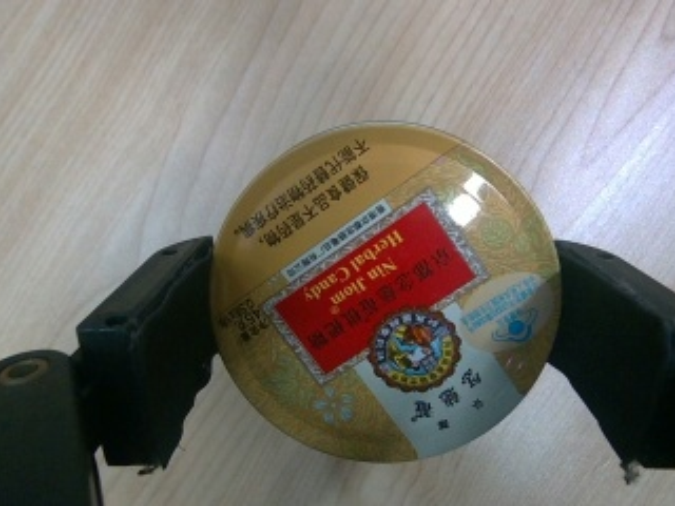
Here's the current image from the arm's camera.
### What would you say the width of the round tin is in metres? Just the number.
0.068

